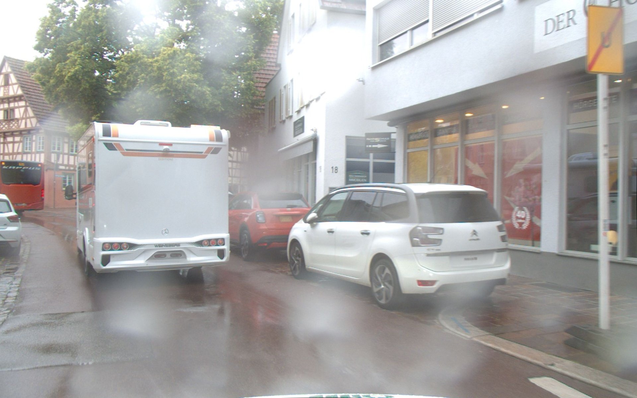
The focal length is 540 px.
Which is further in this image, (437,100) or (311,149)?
(311,149)

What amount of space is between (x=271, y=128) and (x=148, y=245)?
720 inches

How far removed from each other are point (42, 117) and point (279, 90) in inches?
924

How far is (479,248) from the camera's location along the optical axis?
6963 millimetres

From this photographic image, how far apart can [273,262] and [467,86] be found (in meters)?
5.34

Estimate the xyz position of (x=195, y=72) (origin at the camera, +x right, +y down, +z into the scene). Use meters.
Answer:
(-5.12, -4.69, 21.37)

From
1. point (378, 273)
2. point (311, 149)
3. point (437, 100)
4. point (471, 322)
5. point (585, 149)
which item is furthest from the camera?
point (311, 149)

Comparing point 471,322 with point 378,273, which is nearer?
point 471,322

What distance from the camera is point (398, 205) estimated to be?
7.23 metres

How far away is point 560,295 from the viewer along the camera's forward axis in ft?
25.5

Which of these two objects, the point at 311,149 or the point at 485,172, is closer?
the point at 485,172

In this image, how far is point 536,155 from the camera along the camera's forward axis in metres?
10.9

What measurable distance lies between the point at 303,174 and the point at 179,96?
5.64m

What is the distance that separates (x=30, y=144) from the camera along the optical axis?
40.2 metres

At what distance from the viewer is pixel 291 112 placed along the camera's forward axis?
22622mm

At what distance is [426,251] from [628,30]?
314 centimetres

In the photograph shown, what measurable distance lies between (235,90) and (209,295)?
1375 cm

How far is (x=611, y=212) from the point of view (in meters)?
8.82

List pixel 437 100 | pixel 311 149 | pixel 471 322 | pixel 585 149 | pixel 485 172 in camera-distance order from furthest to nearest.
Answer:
pixel 311 149
pixel 585 149
pixel 485 172
pixel 437 100
pixel 471 322

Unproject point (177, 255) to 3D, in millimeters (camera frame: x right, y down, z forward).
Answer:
(-2386, 934, 8758)

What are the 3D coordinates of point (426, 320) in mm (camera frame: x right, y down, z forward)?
(1280, 1480, 6676)

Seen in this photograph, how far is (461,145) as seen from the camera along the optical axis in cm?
1142

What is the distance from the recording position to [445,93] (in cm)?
1048
